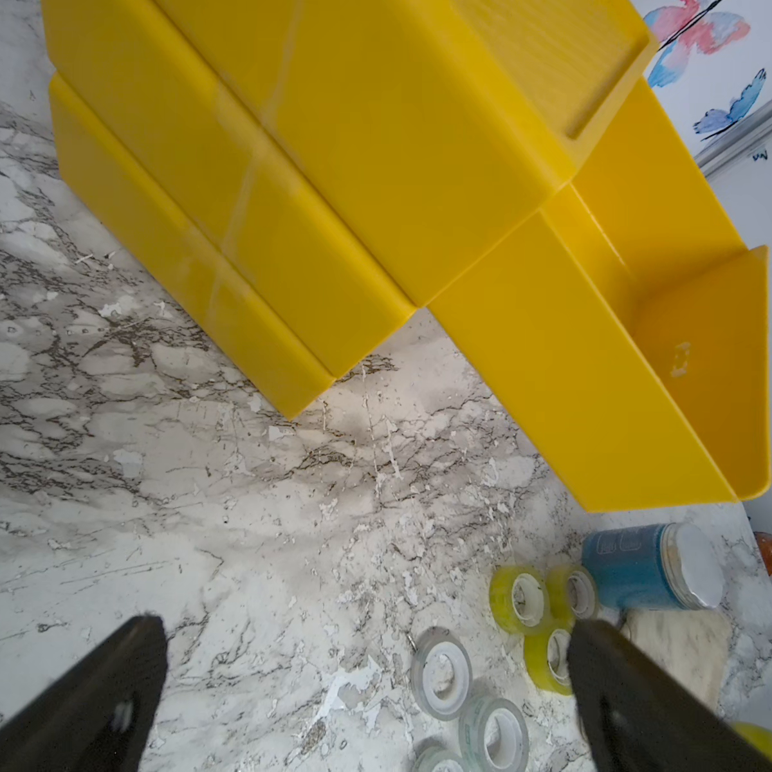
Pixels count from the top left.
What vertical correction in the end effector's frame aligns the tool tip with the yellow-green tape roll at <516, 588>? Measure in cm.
Down: 20.4cm.

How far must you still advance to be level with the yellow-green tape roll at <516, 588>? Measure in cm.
18.5cm.

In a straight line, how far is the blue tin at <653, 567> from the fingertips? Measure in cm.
35.3cm.

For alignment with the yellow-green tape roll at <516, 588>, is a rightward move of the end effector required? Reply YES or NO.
YES.

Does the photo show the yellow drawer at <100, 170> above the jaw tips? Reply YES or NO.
YES.

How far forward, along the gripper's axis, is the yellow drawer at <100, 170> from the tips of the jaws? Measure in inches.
7.8in.

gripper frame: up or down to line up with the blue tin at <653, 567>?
Down.

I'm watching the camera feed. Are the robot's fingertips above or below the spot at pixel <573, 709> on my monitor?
Above.

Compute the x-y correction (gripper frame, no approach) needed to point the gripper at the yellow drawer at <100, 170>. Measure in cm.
Left: 14.3cm, up: 8.3cm.

